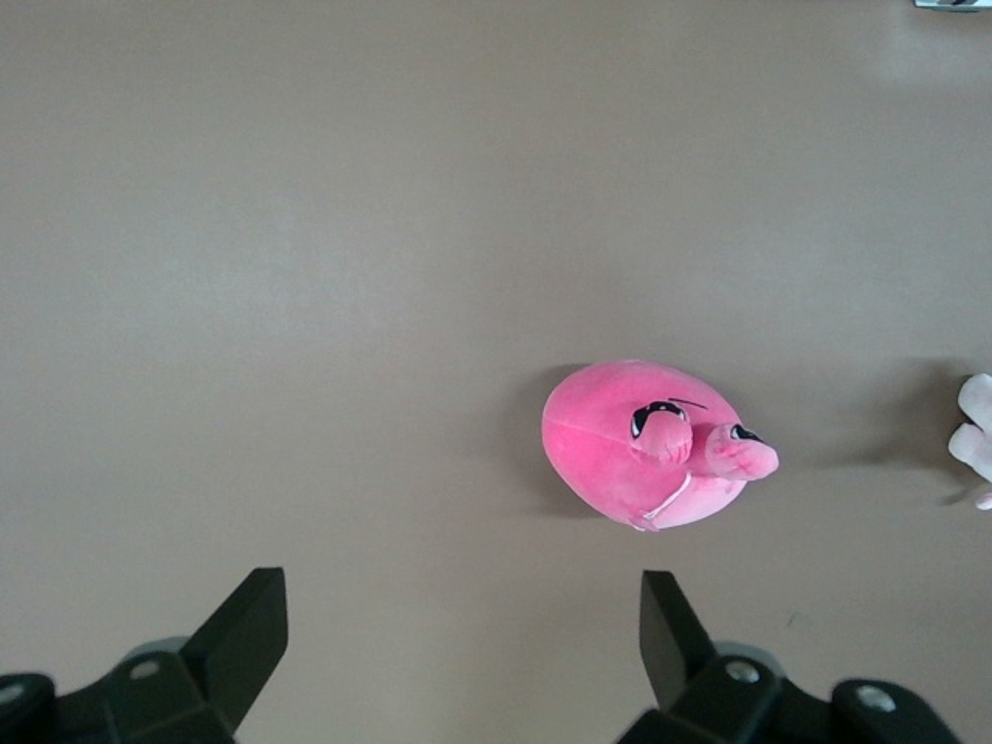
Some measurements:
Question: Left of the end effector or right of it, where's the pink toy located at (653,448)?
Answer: right

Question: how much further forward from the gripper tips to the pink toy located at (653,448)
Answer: about 28 cm

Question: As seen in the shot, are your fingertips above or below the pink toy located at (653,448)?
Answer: below

